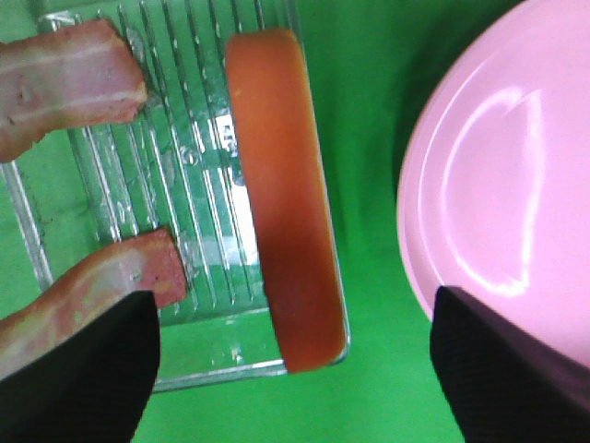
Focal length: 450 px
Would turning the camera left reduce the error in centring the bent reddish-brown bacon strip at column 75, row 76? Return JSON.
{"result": "yes"}
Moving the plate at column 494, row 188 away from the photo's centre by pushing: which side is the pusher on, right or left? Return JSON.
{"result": "left"}
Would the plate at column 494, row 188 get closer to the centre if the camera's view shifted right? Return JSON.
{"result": "yes"}
